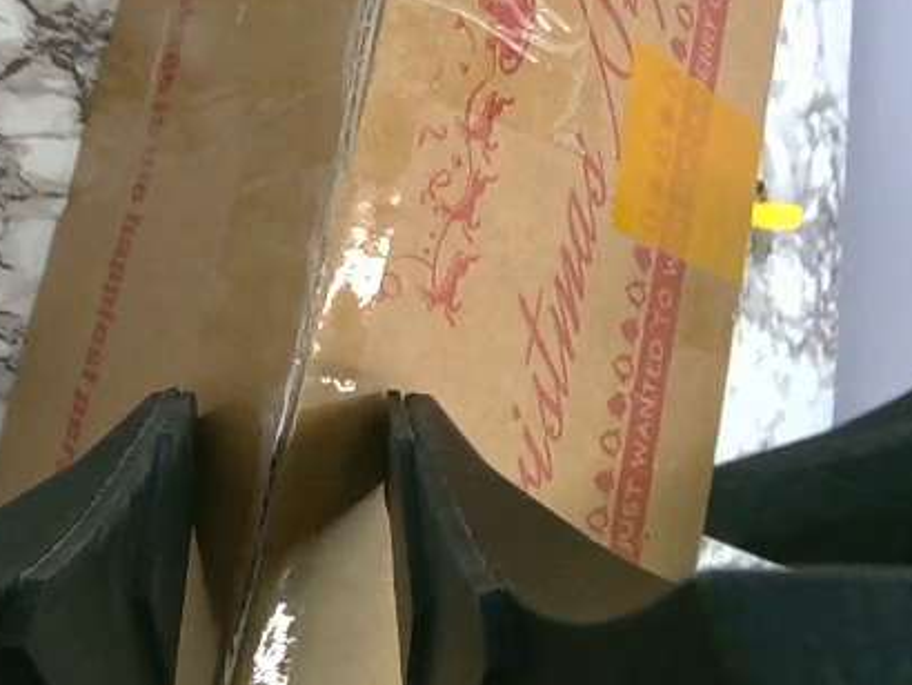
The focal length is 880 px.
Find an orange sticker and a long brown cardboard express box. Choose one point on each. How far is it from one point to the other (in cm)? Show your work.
Orange sticker: at (690, 159), depth ≈ 20.6 cm
Long brown cardboard express box: at (423, 136), depth ≈ 15.2 cm
Gap across the image ≈ 6.9 cm
Depth gap = 20.6 - 15.2 = 5.4 cm
Straight-line distance = √(gap across the image² + depth gap²) = √(6.9² + 5.4²) = 8.8 cm
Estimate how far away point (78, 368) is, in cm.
19.9
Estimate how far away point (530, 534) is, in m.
0.09
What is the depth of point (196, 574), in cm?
14.0
